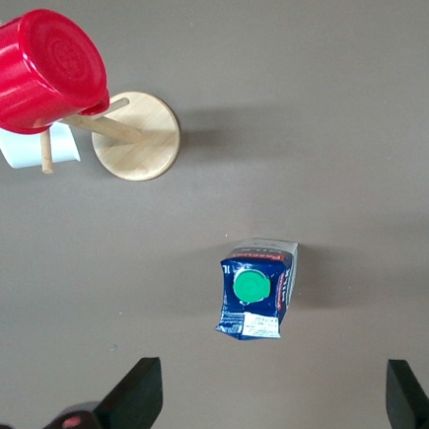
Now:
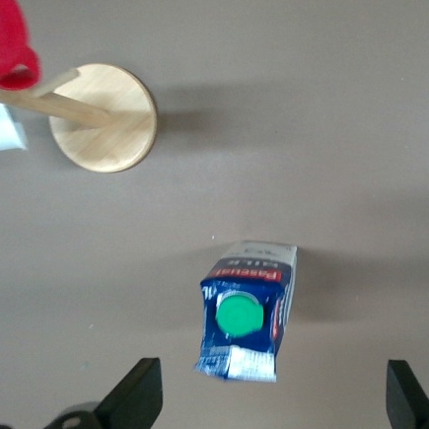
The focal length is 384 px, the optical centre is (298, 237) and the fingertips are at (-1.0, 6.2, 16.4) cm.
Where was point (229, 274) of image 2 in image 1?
[242, 256]
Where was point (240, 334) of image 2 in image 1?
[251, 302]
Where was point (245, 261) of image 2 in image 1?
[254, 249]
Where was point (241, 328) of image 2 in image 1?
[253, 296]
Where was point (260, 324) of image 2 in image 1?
[268, 294]
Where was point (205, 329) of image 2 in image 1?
[225, 297]
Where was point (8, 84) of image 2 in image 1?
[87, 112]
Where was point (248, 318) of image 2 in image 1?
[258, 288]
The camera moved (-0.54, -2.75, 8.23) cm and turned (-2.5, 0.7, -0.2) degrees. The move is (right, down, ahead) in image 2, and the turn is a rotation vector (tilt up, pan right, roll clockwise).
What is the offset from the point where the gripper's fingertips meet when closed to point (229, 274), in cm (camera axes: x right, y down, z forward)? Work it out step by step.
Same point in image 1: (242, 256)
Lens distortion: small
Without the rotation = (242, 256) rotated by (2.5, -0.7, 0.2) degrees = (237, 239)
Disparity in y = 239 - 274 = -35 px
Pixels from centre = 239 - 237 = 2 px
Depth = (focal length × move down - pixels from centre × move ahead) / disparity = (384 × (-2.75) - 2 × 8.23) / (-35) = (-1056 - 16.46) / (-35) = -1072.46 / (-35) = 30.6 cm
Right of the camera = (x - centre x) × depth / focal length = (229 - 298) × 30.6 / 384 = -5.5 cm
Down from the camera = (y - centre y) × depth / focal length = (274 - 237) × 30.6 / 384 = 2.9 cm
From the fingertips = (right, down, depth) - fingertips = (-5.5, 2.9, 30.6) - (-1.0, 6.2, 16.4) = (-4.5, -3.3, 14.2) cm
If I closed now, would that point be between the fingertips? no
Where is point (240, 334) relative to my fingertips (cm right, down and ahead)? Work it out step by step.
Same point in image 1: (251, 302)
Lens distortion: small
Without the rotation = (251, 302) rotated by (2.5, -0.7, 0.2) degrees = (246, 285)
Disparity in y = 285 - 334 = -49 px
Pixels from centre = 285 - 237 = 48 px
Depth = (focal length × move down - pixels from centre × move ahead) / disparity = (384 × (-2.75) - 48 × 8.23) / (-49) = (-1056 - 395.04) / (-49) = -1451.04 / (-49) = 29.6 cm
Right of the camera = (x - centre x) × depth / focal length = (240 - 298) × 29.6 / 384 = -4.5 cm
Down from the camera = (y - centre y) × depth / focal length = (334 - 237) × 29.6 / 384 = 7.5 cm
From the fingertips = (right, down, depth) - fingertips = (-4.5, 7.5, 29.6) - (-1.0, 6.2, 16.4) = (-3.5, 1.3, 13.2) cm
If I closed now, would that point be between the fingertips? no
